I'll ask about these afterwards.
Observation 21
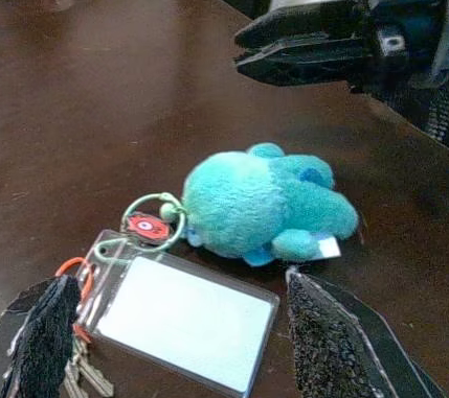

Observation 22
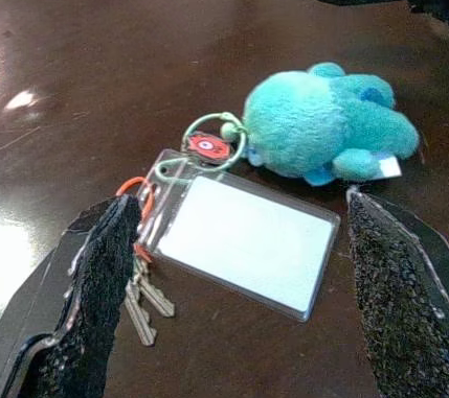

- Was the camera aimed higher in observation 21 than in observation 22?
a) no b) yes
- b
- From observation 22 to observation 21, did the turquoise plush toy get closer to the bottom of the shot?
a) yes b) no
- a
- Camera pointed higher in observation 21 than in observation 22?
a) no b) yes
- b
